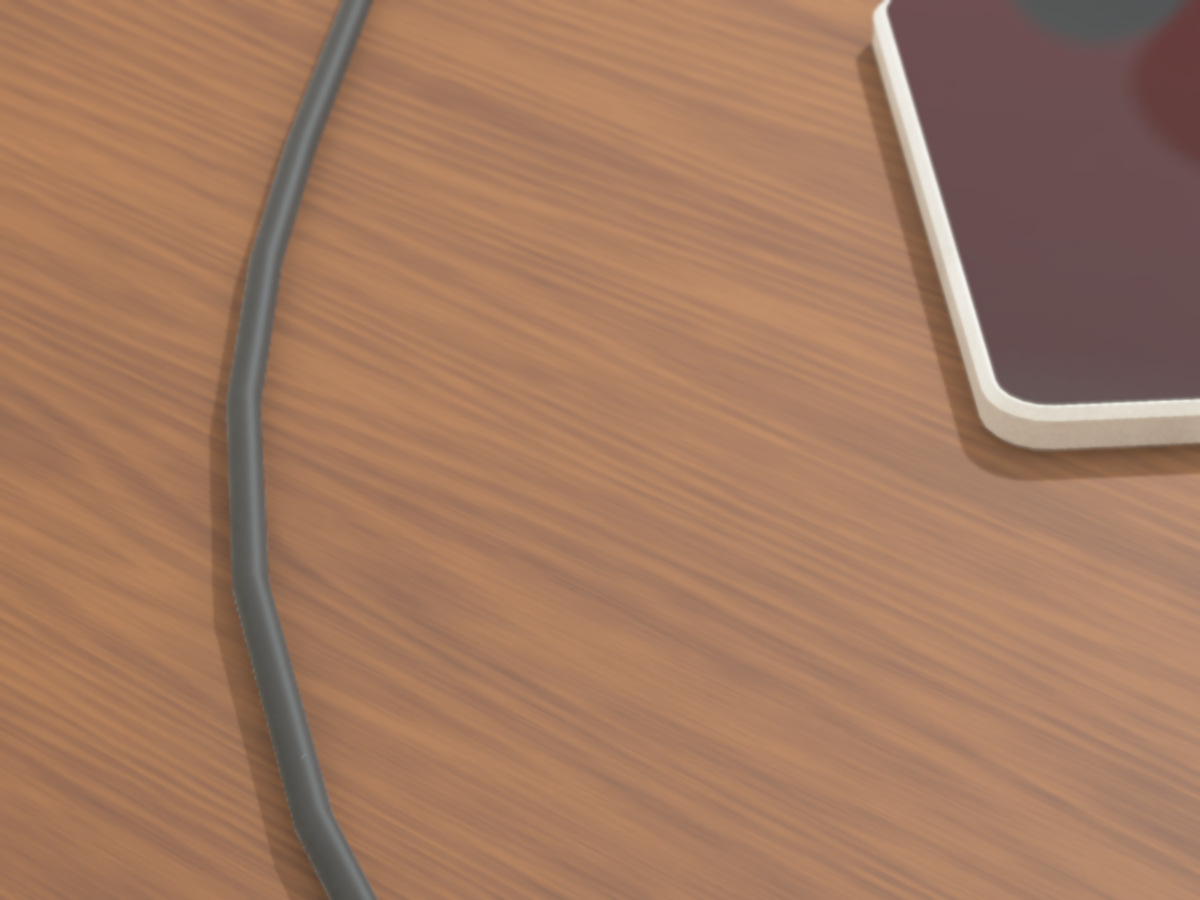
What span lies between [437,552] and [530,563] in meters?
0.014

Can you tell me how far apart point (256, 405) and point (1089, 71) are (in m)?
0.172

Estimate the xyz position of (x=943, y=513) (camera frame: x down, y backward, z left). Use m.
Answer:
(0.009, -0.537, -0.051)

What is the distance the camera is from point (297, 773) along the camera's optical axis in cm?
47.8

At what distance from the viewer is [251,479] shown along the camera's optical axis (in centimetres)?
53.6

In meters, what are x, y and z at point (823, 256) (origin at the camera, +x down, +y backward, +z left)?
(-0.032, -0.599, -0.037)

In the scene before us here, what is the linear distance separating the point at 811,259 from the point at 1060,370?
0.060 m

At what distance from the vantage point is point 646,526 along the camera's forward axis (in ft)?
1.753

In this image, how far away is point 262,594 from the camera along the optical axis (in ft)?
1.679

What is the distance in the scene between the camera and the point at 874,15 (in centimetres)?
65.8

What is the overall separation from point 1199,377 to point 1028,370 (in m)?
0.026

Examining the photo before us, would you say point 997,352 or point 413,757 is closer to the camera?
point 413,757

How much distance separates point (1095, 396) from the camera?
1.798 feet

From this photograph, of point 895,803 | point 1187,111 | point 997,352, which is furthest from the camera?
point 1187,111

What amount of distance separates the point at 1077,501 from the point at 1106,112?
10.8cm

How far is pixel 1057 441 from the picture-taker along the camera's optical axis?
0.548m

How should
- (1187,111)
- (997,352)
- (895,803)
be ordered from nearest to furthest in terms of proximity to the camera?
(895,803)
(997,352)
(1187,111)

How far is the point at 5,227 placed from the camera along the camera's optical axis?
60.9cm

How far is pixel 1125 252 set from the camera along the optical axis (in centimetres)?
58.4

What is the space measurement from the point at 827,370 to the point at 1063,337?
3.7 cm

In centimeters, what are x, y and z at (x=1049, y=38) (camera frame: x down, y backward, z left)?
(-7.4, -64.6, -8.0)

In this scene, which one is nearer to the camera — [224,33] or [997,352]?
[997,352]
